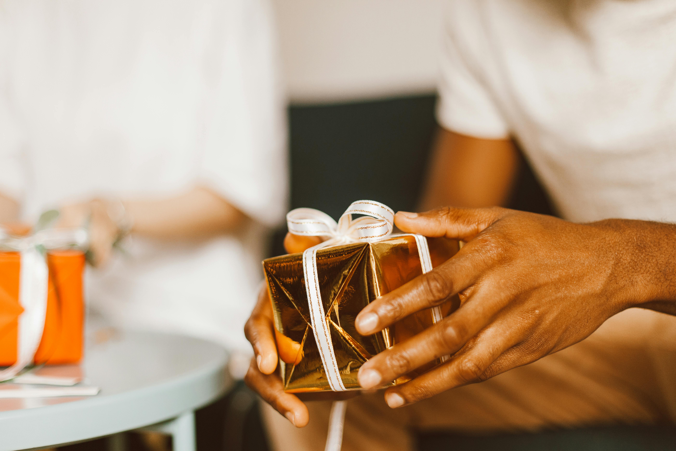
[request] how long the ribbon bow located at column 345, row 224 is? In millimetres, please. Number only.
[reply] 65
